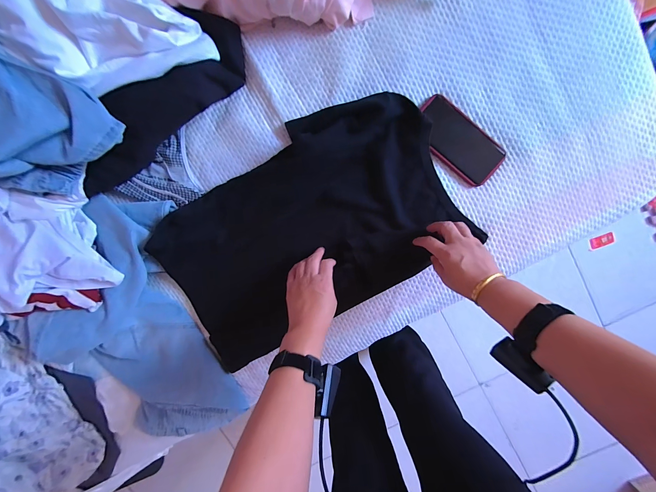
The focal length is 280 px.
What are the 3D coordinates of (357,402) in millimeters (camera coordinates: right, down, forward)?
(69, 370, 656)

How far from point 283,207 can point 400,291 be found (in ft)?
0.925

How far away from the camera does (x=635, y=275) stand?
3.442 ft

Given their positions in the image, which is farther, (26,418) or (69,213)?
(26,418)

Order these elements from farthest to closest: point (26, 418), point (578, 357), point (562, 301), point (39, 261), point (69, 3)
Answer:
point (562, 301) > point (26, 418) > point (39, 261) > point (69, 3) > point (578, 357)

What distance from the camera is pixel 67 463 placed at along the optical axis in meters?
0.586

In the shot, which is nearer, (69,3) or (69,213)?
(69,3)

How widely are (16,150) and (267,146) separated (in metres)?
0.336

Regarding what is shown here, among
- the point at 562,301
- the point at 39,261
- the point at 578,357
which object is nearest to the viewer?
the point at 578,357

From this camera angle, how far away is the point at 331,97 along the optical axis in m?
0.491

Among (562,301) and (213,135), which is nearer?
(213,135)

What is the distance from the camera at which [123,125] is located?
41.9cm

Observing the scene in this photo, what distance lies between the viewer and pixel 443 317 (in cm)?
107.8

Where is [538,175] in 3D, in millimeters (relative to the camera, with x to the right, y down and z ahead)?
(382, -129, 504)

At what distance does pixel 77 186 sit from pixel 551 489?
204.1 centimetres

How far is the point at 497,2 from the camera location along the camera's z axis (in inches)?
18.36

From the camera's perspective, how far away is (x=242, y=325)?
582 mm

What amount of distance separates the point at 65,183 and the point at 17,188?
0.075 m

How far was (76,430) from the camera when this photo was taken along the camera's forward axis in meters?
0.588

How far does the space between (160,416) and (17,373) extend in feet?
0.936

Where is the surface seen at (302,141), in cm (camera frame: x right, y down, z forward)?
(-4.4, -18.1, 48.4)

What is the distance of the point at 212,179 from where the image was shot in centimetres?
52.2

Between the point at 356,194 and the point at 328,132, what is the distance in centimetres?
11.8
